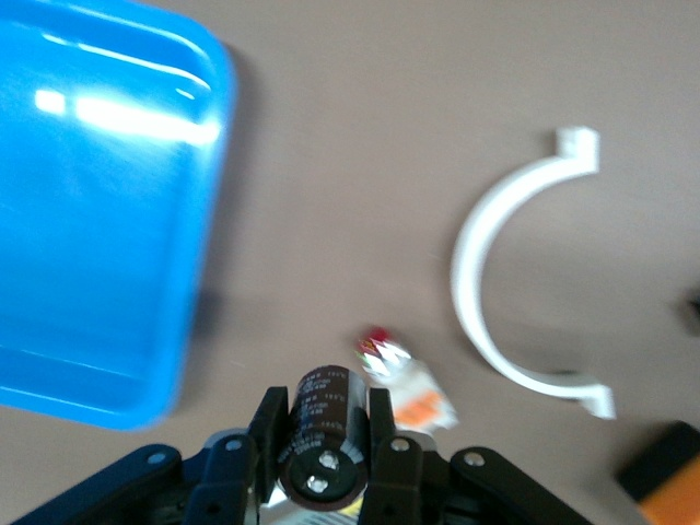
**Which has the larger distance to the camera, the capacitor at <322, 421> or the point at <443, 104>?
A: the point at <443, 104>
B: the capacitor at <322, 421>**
A

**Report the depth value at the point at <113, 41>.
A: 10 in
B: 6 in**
A

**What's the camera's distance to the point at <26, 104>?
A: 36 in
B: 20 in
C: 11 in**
C

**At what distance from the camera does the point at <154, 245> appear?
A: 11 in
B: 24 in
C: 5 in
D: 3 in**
A

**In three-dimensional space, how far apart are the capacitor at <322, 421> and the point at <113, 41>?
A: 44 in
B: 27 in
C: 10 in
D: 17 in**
C

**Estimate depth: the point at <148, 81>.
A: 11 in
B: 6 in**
A

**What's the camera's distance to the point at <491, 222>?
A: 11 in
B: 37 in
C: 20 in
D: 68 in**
A

